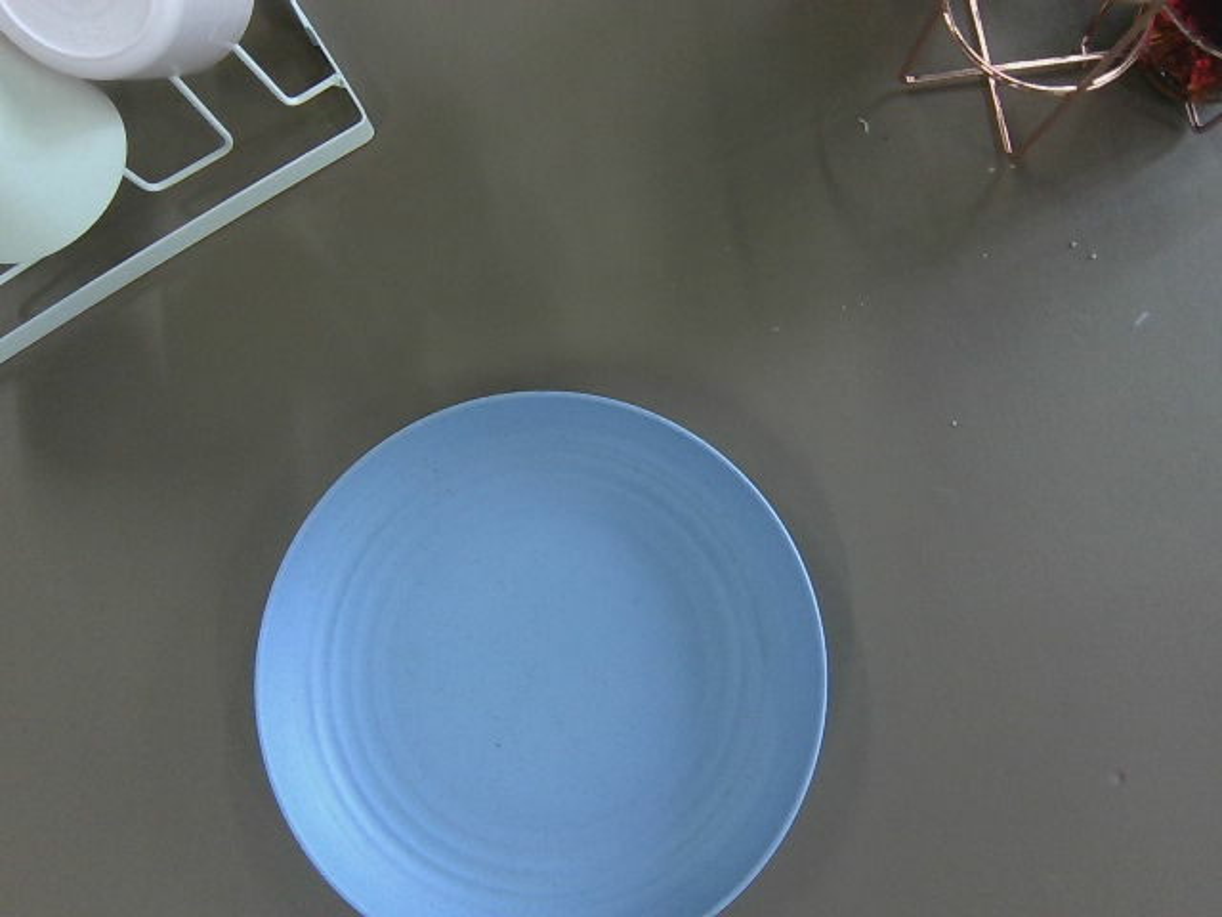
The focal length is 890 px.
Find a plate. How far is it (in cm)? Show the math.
Pixel: (541, 663)
Opposite edges: (256, 654), (823, 654)
Span in pixels = 823 - 256 = 567 px
Actual span: about 22.6 cm
Depth = focal length * actual span / span in pixels = 890 * 22.6 / 567 = 35.5 cm
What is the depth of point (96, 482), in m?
0.387
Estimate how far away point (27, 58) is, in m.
0.274
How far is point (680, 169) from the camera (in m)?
0.406
